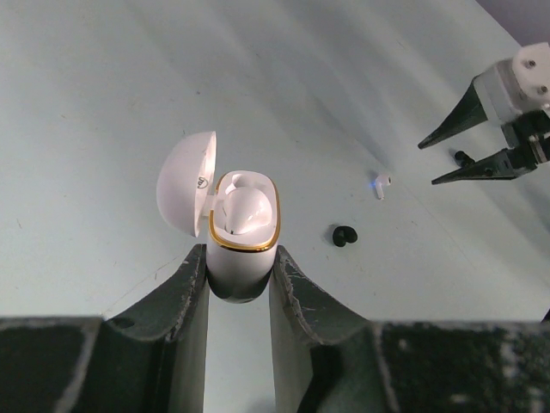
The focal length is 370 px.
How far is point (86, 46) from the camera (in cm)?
41.1
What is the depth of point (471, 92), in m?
0.333
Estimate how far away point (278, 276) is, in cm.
11.2
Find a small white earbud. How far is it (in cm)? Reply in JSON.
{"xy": [246, 206], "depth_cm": 11.1}
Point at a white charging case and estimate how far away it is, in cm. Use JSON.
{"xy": [190, 198], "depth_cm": 10.7}
